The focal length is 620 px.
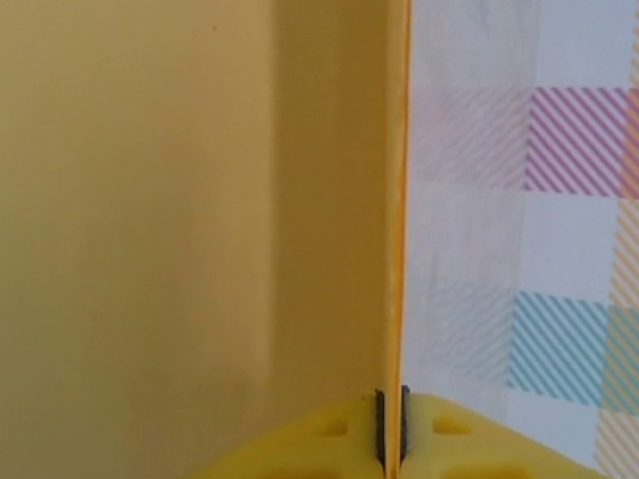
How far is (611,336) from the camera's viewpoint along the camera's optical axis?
0.482 meters

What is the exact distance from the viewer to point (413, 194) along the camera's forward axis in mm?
331

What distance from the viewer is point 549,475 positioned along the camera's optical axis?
0.066m

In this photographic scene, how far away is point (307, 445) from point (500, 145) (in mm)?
404

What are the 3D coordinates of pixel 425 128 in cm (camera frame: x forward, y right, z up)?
(33.5, 5.9, 6.2)

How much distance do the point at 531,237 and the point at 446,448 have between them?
1.531ft

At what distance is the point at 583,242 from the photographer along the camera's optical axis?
0.486m

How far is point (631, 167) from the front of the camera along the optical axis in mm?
460

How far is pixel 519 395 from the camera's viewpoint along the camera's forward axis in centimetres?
52.9

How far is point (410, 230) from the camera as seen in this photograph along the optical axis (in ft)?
1.090

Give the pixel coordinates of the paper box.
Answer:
[394,136]

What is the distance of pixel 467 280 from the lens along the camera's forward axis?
0.419 metres

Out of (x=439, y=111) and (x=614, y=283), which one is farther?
(x=614, y=283)

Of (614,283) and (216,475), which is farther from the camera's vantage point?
(614,283)

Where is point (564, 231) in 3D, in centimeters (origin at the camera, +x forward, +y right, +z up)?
(49.4, 20.4, 0.6)

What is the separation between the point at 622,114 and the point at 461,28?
0.187 metres

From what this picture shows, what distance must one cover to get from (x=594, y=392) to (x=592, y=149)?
0.201 metres

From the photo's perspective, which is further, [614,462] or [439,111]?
[614,462]
